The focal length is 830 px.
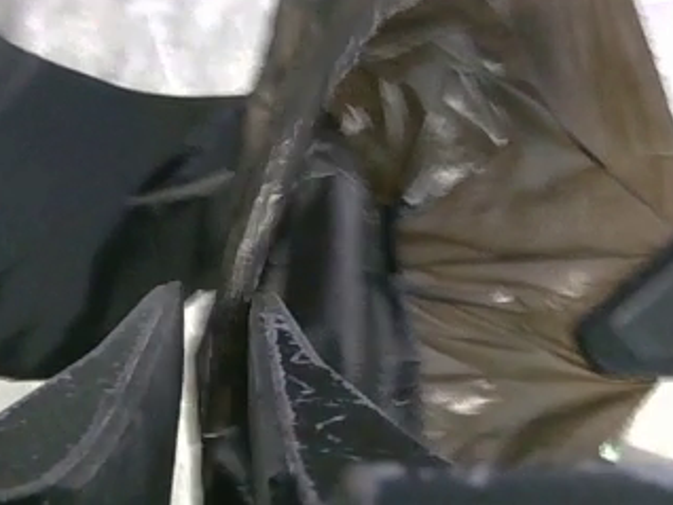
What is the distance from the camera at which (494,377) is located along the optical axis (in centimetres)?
20.6

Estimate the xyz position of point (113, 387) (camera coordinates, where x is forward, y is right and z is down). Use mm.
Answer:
(95, -26, 16)

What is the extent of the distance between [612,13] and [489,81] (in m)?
0.032

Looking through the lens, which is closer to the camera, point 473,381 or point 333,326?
point 333,326

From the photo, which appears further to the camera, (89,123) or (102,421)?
(89,123)

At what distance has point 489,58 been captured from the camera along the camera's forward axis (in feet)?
0.658

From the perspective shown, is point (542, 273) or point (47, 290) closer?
point (542, 273)

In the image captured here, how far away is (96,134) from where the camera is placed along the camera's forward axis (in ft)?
1.120

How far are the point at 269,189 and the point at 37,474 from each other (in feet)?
0.294

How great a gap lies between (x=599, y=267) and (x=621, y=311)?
0.016 m

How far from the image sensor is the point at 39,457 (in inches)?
2.92

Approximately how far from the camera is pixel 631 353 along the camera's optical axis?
195mm

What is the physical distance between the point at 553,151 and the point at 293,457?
145 millimetres

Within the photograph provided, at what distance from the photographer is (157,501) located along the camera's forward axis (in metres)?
0.107

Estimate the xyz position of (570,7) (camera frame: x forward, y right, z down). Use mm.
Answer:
(195, 54, -57)

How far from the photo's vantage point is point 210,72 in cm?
43.8

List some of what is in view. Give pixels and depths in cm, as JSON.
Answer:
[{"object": "bag", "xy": [506, 79], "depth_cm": 20.2}]

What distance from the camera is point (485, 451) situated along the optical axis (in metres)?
0.203
